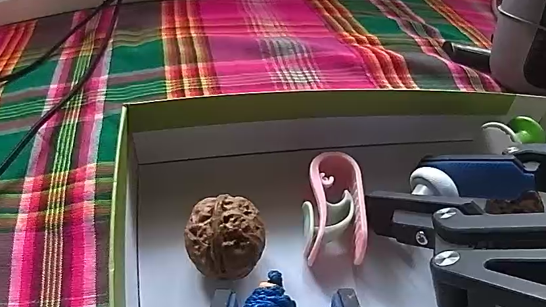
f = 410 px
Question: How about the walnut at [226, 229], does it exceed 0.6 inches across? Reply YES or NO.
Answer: YES

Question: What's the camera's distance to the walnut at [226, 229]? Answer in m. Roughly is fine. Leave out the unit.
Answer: 0.13

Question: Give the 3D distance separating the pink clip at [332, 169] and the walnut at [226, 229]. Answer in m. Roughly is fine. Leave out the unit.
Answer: 0.06

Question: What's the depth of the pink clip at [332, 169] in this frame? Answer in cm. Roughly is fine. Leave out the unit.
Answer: 17

